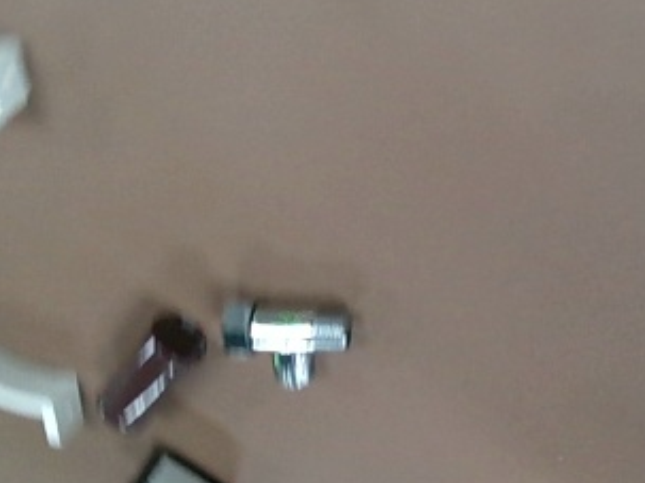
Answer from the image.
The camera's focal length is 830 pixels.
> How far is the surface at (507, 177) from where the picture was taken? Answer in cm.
It's roughly 33.8 cm from the lens.
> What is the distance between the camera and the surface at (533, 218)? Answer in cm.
Approximately 34.3 cm.
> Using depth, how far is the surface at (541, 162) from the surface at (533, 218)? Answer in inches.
The distance is about 1.0 in.
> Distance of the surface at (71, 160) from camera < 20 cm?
no
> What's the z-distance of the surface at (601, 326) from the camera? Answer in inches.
I'd say 14.1 in.
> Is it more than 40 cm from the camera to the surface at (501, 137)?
no
